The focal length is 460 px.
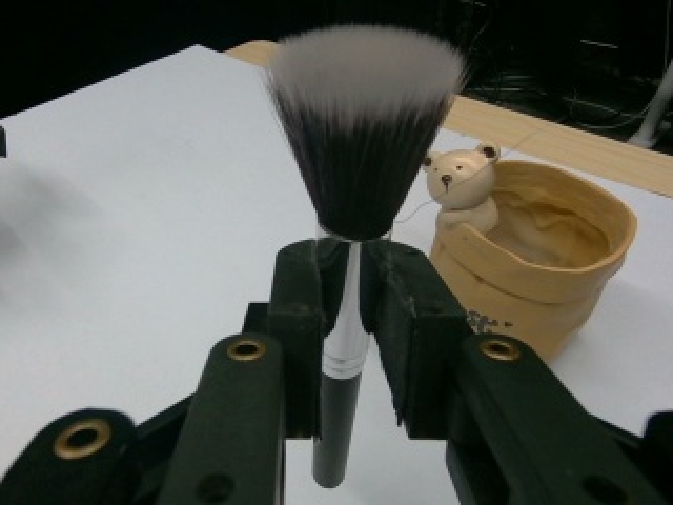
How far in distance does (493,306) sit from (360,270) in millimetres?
132

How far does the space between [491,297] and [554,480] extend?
16.0cm

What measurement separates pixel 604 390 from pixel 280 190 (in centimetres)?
24.4

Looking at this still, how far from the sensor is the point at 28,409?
22.6 centimetres

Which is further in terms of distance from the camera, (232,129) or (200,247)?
(232,129)

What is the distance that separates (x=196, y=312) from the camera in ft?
0.882

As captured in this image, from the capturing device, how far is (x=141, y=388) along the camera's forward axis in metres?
0.233

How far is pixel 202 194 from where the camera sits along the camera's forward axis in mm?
356

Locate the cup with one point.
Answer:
[545,261]

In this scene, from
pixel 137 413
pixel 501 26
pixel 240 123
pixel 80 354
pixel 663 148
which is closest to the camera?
pixel 137 413

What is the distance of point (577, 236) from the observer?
0.227 metres

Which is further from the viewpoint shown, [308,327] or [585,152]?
[585,152]

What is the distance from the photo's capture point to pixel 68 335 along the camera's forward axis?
259 mm

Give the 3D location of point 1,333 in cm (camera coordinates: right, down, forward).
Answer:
(-20.3, 4.9, 26.2)

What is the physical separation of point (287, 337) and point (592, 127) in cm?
177.9

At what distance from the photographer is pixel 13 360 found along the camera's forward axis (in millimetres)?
247

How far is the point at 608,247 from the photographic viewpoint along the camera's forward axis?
8.01 inches

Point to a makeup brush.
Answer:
(358, 127)

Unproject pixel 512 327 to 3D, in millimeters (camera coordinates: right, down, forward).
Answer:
(77, 33, 205)
